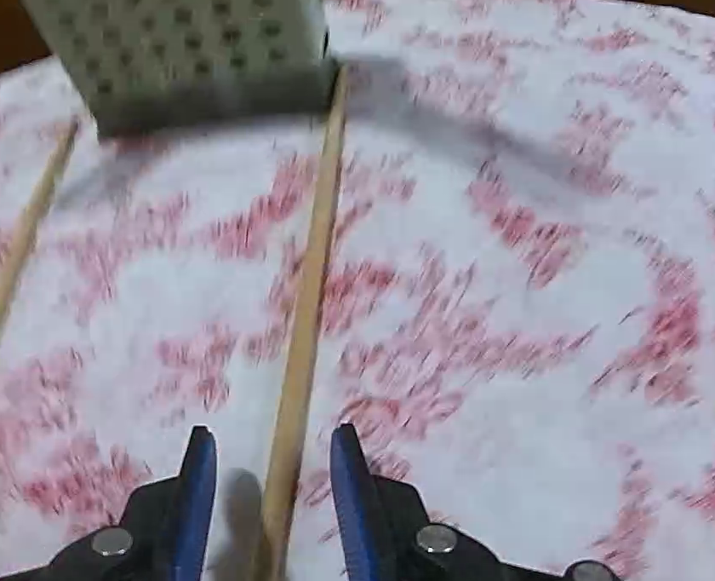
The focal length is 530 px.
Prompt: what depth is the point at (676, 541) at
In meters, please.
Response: 0.108 meters

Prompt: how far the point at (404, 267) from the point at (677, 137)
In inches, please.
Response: 6.2 inches

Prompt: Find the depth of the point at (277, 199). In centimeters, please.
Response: 20.0 centimeters

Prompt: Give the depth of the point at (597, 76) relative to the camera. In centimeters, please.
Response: 24.2 centimeters

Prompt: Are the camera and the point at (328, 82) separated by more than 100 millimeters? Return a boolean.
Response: true

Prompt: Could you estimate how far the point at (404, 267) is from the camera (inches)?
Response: 6.8 inches

